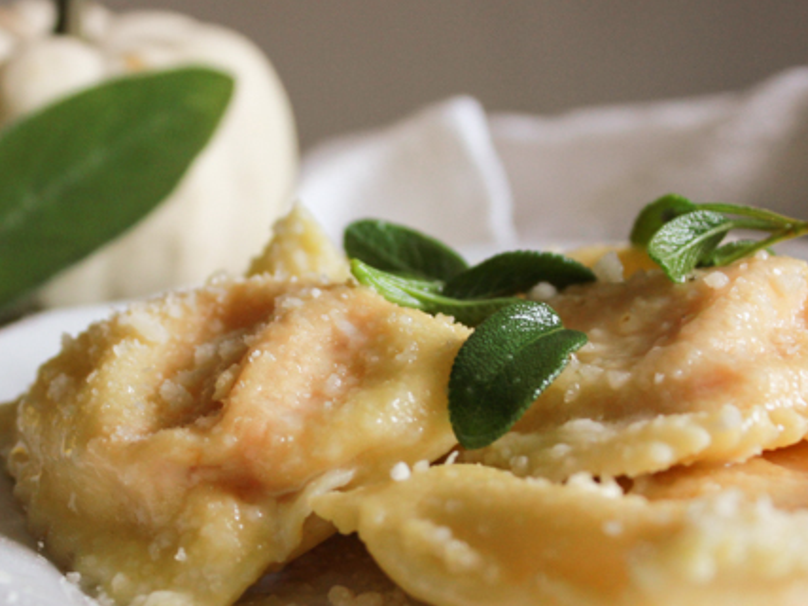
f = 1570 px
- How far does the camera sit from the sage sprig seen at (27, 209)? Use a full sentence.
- Seen from the camera, the sage sprig seen at (27, 209) lies at a depth of 10.6 inches.
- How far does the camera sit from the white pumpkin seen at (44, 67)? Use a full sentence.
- Seen from the camera, the white pumpkin seen at (44, 67) lies at a depth of 12.6 inches.
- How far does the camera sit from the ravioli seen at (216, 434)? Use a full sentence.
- Seen from the camera, the ravioli seen at (216, 434) lies at a depth of 7.3 inches.
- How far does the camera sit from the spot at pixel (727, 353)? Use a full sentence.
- Seen from the camera, the spot at pixel (727, 353) lies at a depth of 7.3 inches.
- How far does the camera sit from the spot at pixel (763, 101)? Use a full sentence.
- Seen from the camera, the spot at pixel (763, 101) lies at a depth of 13.3 inches.
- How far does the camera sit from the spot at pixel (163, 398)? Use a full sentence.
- Seen from the camera, the spot at pixel (163, 398) lies at a depth of 7.6 inches.
